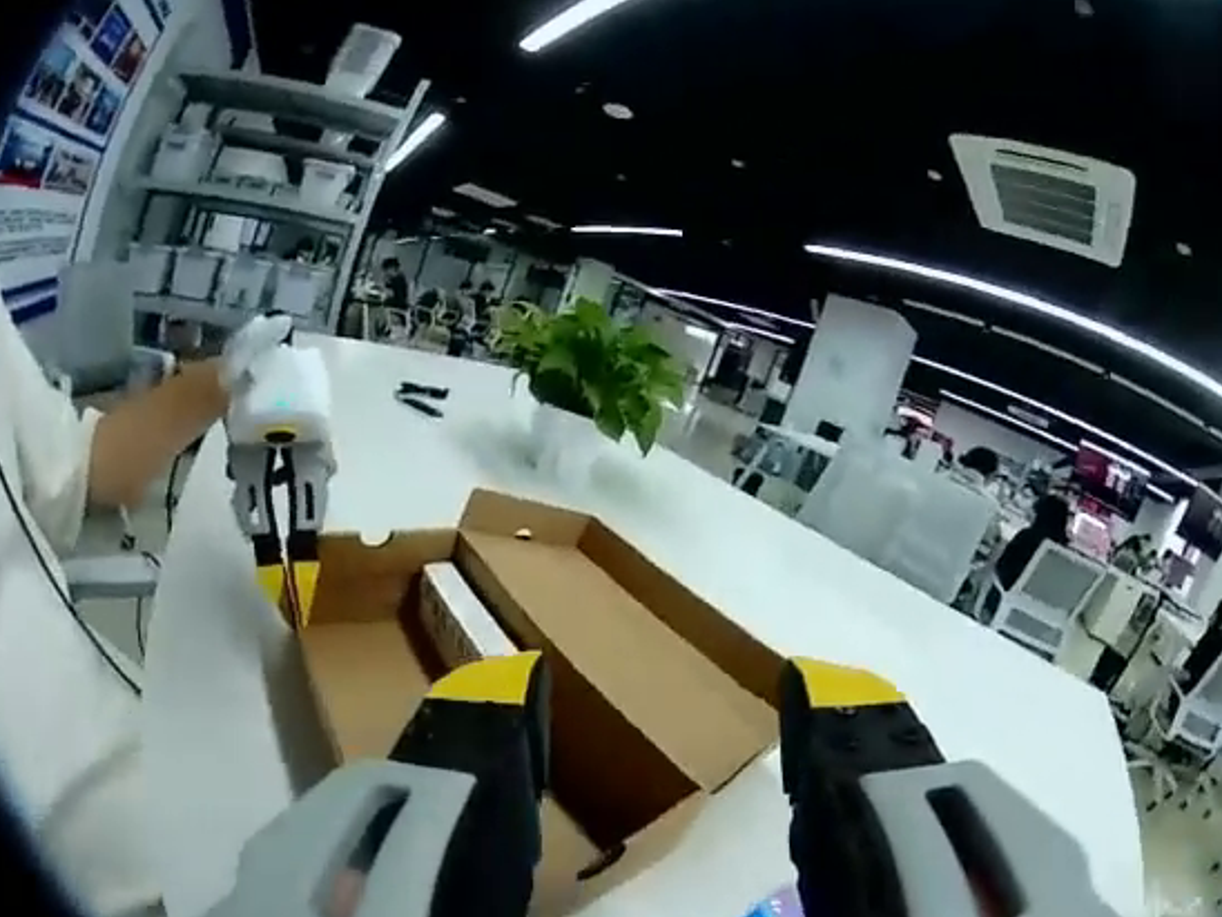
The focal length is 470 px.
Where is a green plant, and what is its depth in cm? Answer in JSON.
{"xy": [598, 369], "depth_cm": 80.9}
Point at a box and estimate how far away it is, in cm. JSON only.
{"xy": [663, 692], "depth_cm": 28.7}
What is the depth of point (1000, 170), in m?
1.559
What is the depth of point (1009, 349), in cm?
389.3
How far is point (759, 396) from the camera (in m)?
5.281
